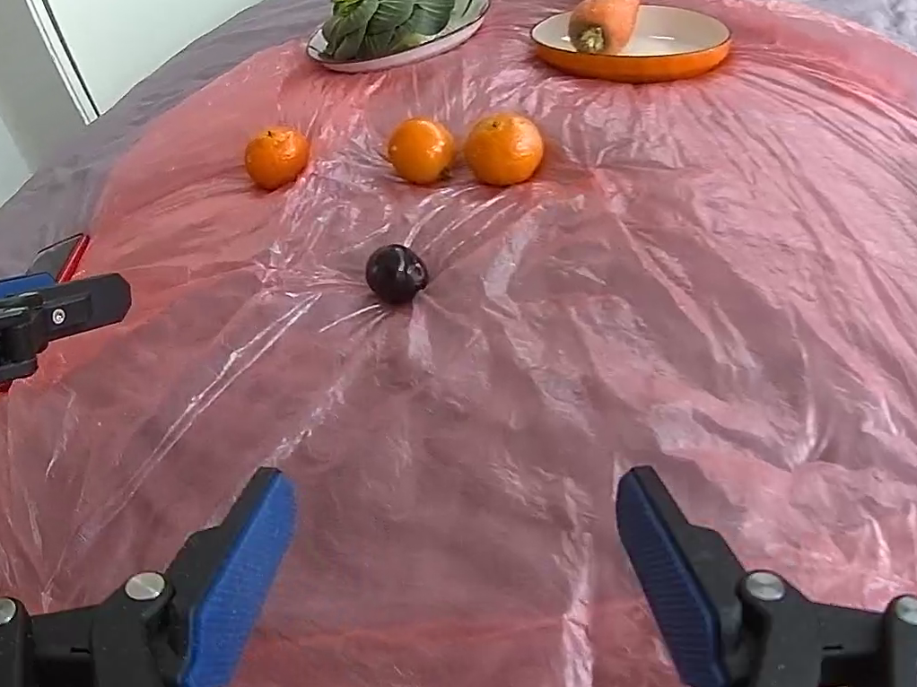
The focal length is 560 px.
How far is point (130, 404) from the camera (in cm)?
23.8
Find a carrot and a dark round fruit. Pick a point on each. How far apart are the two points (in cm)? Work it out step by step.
Carrot: pixel (603, 24), depth ≈ 36.5 cm
Dark round fruit: pixel (398, 275), depth ≈ 25.0 cm
Offset across the image ≈ 25.0 cm
Depth offset = 36.5 − 25.0 = 11.5 cm
Distance = √(offset across the image² + depth offset²) = √(25.0² + 11.5²) = 27.5 cm
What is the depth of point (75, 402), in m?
0.248
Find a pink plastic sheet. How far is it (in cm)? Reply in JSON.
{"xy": [722, 291], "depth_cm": 20.9}
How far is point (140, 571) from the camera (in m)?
0.178
